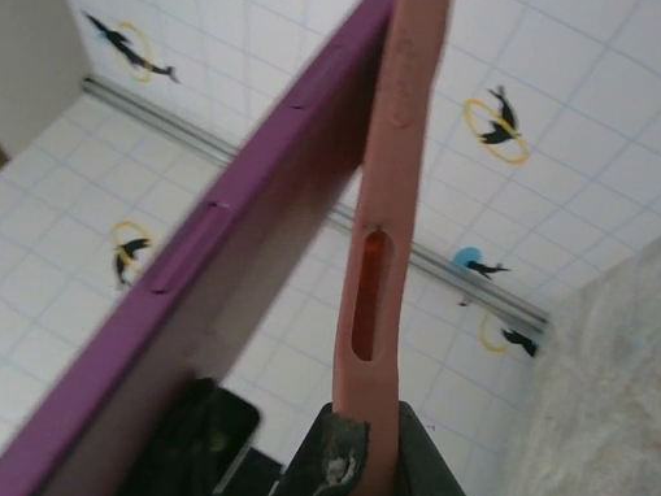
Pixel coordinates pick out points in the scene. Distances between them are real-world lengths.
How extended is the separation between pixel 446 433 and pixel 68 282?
0.65 m

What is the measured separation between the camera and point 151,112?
95.7 cm

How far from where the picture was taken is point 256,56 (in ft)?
2.38

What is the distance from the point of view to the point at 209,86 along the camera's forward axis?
83.6 cm

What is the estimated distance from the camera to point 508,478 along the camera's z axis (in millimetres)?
664

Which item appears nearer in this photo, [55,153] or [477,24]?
[477,24]

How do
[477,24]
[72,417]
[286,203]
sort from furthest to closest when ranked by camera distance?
[477,24], [286,203], [72,417]

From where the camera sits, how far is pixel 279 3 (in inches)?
24.73

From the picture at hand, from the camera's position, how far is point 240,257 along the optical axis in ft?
0.32

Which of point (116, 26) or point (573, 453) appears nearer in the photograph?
point (573, 453)

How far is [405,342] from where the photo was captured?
2.804 ft

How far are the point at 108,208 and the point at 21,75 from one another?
57.01 inches

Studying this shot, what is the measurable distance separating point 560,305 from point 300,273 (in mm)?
433

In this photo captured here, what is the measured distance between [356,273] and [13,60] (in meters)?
2.25

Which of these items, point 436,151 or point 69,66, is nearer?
point 436,151

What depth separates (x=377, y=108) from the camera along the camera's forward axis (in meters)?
0.10

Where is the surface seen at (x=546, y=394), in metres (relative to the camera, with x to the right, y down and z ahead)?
(0.297, 0.201, 0.683)

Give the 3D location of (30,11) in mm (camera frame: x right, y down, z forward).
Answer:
(-1010, -799, 1745)

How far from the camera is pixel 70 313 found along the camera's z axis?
810 mm

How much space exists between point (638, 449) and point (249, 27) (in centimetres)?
66.0

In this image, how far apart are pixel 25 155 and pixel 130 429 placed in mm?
979

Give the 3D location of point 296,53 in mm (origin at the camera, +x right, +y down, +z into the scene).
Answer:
(-45, -260, 681)

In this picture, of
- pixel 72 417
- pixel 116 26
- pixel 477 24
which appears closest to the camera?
pixel 72 417
